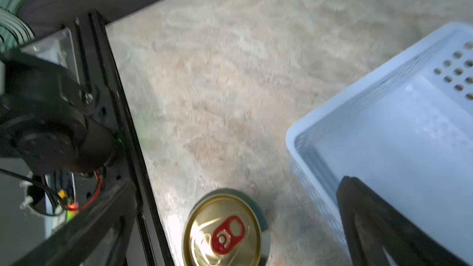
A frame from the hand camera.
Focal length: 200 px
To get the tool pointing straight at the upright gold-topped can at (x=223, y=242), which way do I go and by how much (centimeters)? left by 0.9 centimeters; down by 8.5 centimeters
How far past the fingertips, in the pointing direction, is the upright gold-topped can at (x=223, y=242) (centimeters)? ~4.2 centimeters
